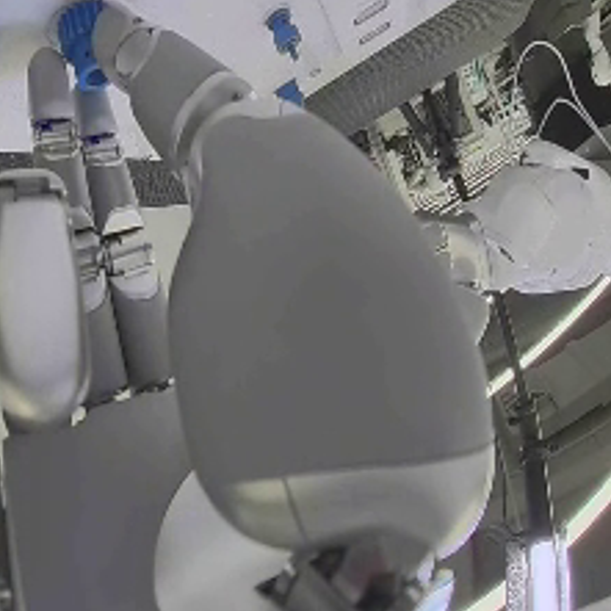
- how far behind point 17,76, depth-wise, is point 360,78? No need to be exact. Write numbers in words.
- Twenty-six centimetres.
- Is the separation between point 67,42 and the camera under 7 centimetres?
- Nope.
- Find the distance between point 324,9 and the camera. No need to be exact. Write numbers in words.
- Eighteen centimetres.
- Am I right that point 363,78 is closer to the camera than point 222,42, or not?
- Nope.
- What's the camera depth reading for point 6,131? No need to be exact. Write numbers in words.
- Fourteen centimetres.
